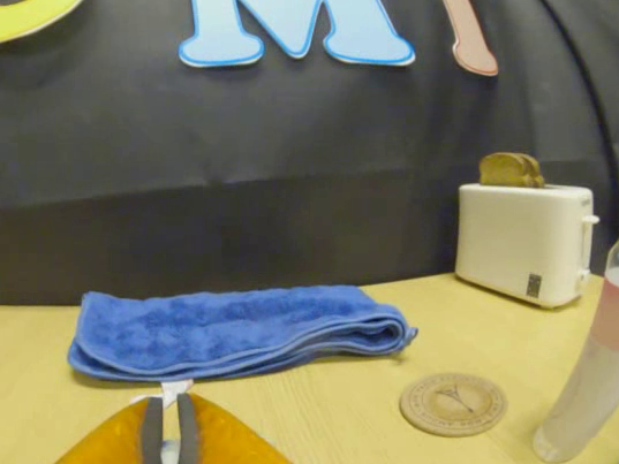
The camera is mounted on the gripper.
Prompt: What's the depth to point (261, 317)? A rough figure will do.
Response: 41 centimeters

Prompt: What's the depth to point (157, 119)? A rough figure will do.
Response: 46 centimeters

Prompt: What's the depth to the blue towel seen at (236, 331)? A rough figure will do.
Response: 37 centimeters

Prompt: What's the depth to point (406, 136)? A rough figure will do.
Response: 58 centimeters

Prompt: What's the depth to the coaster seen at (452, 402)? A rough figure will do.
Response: 26 centimeters

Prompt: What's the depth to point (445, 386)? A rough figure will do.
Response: 29 centimeters

